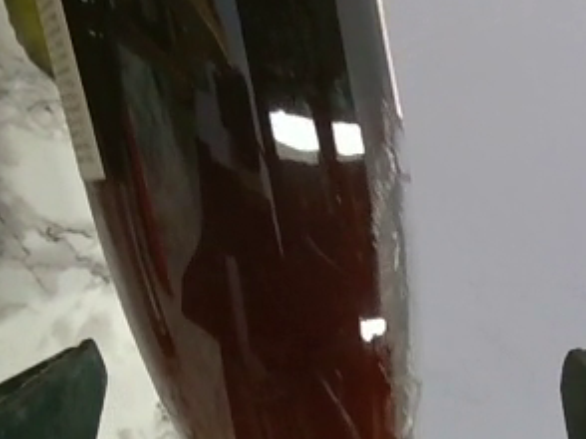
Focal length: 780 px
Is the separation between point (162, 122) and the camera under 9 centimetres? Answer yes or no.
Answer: No.
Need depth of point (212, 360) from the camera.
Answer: 17.0 centimetres.
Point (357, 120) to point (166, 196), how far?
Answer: 4.2 centimetres.
